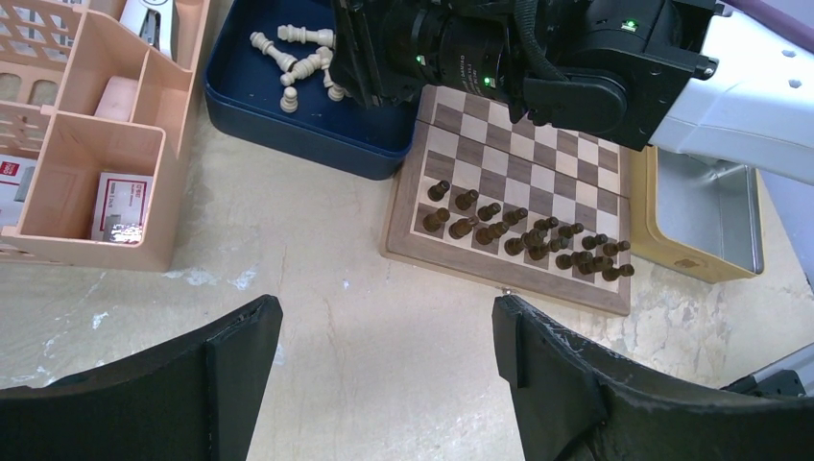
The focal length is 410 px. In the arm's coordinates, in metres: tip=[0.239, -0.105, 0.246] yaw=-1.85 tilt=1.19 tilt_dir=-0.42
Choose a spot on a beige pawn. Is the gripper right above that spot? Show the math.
Beige pawn: pixel (261, 42)
Going straight down, the gripper lands at: (313, 346)
Offset right in the picture ≈ -0.075 m
Offset up in the picture ≈ 0.283 m
Picture right, in the arm's axes = (cos(yaw), sin(yaw)) = (cos(-1.85), sin(-1.85)) = (-0.276, -0.961)
Picture up, in the arm's axes = (-sin(yaw), cos(yaw)) = (0.961, -0.276)
Move = offset right · picture right + offset up · picture up = -0.075 · (-0.276, -0.961) + 0.283 · (0.961, -0.276) = (0.293, -0.006) m
New position = tip + move = (0.239, -0.105) + (0.293, -0.006) = (0.532, -0.111) m
Distance to move = √(0.293² + (-0.006)²) = 0.293 m
Lined up (within 0.02 m)? 0.293 ≥ 0.02, so no
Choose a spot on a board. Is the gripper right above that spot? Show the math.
Board: pixel (549, 170)
Going straight down, the gripper lands at: (313, 346)
Offset right in the picture ≈ 0.246 m
Offset up in the picture ≈ 0.197 m
Picture right, in the arm's axes = (cos(yaw), sin(yaw)) = (cos(-1.85), sin(-1.85)) = (-0.276, -0.961)
Picture up, in the arm's axes = (-sin(yaw), cos(yaw)) = (0.961, -0.276)
Move = offset right · picture right + offset up · picture up = 0.246 · (-0.276, -0.961) + 0.197 · (0.961, -0.276) = (0.121, -0.291) m
New position = tip + move = (0.239, -0.105) + (0.121, -0.291) = (0.360, -0.396) m
Distance to move = √(0.121² + (-0.291)²) = 0.315 m
Lined up (within 0.02 m)? 0.315 ≥ 0.02, so no
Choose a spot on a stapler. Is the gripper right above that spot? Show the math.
Stapler: pixel (145, 18)
Going straight down, the gripper lands at: (313, 346)
Offset right in the picture ≈ -0.161 m
Offset up in the picture ≈ 0.249 m
Picture right, in the arm's axes = (cos(yaw), sin(yaw)) = (cos(-1.85), sin(-1.85)) = (-0.276, -0.961)
Picture up, in the arm's axes = (-sin(yaw), cos(yaw)) = (0.961, -0.276)
Move = offset right · picture right + offset up · picture up = -0.161 · (-0.276, -0.961) + 0.249 · (0.961, -0.276) = (0.284, 0.086) m
New position = tip + move = (0.239, -0.105) + (0.284, 0.086) = (0.523, -0.019) m
Distance to move = √(0.284² + 0.086²) = 0.297 m
Lined up (within 0.02 m)? 0.297 ≥ 0.02, so no
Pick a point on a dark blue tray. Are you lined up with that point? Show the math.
Dark blue tray: pixel (303, 133)
Going straight down, the gripper lands at: (313, 346)
Offset right in the picture ≈ -0.028 m
Offset up in the picture ≈ 0.173 m
Picture right, in the arm's axes = (cos(yaw), sin(yaw)) = (cos(-1.85), sin(-1.85)) = (-0.276, -0.961)
Picture up, in the arm's axes = (-sin(yaw), cos(yaw)) = (0.961, -0.276)
Move = offset right · picture right + offset up · picture up = -0.028 · (-0.276, -0.961) + 0.173 · (0.961, -0.276) = (0.174, -0.021) m
New position = tip + move = (0.239, -0.105) + (0.174, -0.021) = (0.413, -0.126) m
Distance to move = √(0.174² + (-0.021)²) = 0.175 m
Lined up (within 0.02 m)? 0.175 ≥ 0.02, so no
